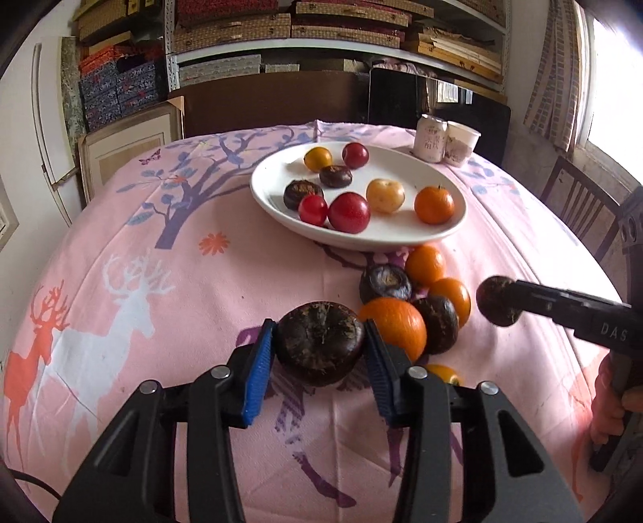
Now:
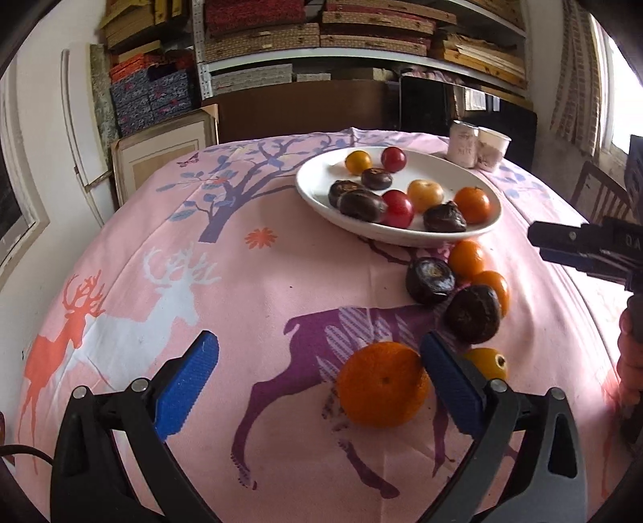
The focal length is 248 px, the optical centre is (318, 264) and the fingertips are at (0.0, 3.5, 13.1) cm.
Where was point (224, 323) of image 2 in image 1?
[178, 335]
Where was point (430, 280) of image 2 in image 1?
[384, 289]
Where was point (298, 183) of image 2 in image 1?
[252, 184]
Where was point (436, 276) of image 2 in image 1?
[391, 284]
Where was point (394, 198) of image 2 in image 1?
[349, 201]
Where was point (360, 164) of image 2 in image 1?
[320, 161]
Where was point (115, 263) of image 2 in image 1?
[76, 272]
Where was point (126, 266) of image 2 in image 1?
[87, 276]
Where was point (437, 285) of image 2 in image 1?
[392, 295]
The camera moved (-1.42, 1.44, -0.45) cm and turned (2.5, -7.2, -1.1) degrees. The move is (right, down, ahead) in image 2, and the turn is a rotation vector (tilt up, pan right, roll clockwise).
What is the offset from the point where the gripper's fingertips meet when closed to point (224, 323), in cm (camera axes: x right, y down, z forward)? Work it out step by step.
Same point in image 1: (178, 335)
Lens distortion: too large to triangulate
Estimated depth ≈ 17.3 cm
Right of the camera ≈ -7.1 cm
Down from the camera ≈ 4.4 cm
Offset = (right, down, depth) − fingertips = (-7.1, 4.4, 17.3) − (0.0, 3.5, 13.1) = (-7.1, 0.9, 4.2) cm
If I closed now, would that point be between the fingertips? no
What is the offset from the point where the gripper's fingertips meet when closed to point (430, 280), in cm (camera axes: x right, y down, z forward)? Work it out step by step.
Same point in image 1: (384, 289)
Lens distortion: small
Without the rotation = (384, 289) rotated by (-2.5, 7.2, 1.1) degrees = (419, 303)
Parallax in y = 303 − 280 = 23 px
Pixels from centre = 303 − 264 = 39 px
Depth = (focal length × move down − pixels from centre × move ahead) / parallax = (248 × 1.44 − 39 × (-0.45)) / 23 = (357.12 − (-17.55)) / 23 = 374.67 / 23 = 16.3 cm
Right of the camera ≈ 8.0 cm
Down from the camera ≈ 1.1 cm
Offset = (right, down, depth) − fingertips = (8.0, 1.1, 16.3) − (0.0, 3.5, 13.1) = (8.0, -2.4, 3.2) cm
If I closed now, would that point be between the fingertips? no
